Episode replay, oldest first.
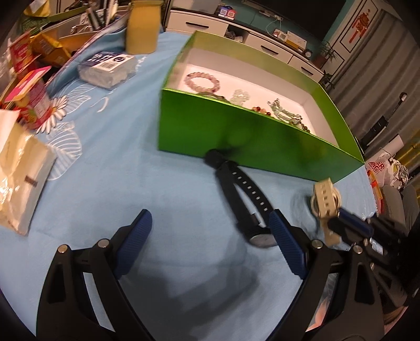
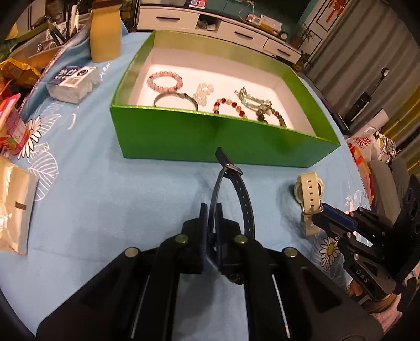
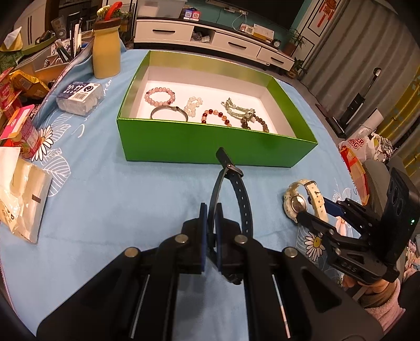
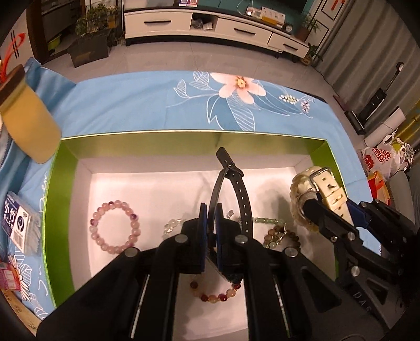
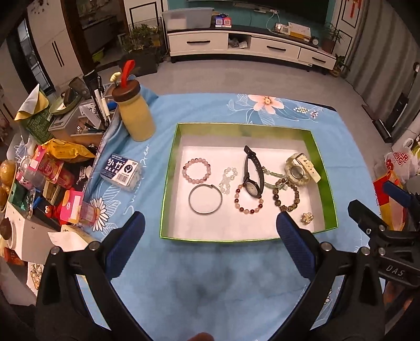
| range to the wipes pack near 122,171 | 29 centimetres |
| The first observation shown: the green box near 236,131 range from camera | 13 centimetres |
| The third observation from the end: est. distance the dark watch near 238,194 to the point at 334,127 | 217 centimetres |
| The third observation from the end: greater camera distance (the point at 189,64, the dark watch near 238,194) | The point at 189,64 |
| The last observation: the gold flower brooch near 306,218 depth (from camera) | 25 centimetres |
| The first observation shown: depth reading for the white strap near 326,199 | 14 centimetres |
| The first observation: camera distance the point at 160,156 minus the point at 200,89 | -7 centimetres |
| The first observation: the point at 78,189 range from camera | 11 centimetres |
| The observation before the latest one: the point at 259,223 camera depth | 17 centimetres |
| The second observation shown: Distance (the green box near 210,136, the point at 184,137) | 2 centimetres |
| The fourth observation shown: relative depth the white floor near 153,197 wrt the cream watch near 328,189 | 6 centimetres |
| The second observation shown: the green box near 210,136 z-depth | 14 centimetres |
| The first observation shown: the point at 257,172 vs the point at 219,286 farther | The point at 257,172 |
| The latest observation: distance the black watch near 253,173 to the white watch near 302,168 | 10 centimetres |
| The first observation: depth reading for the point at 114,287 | 4 centimetres |
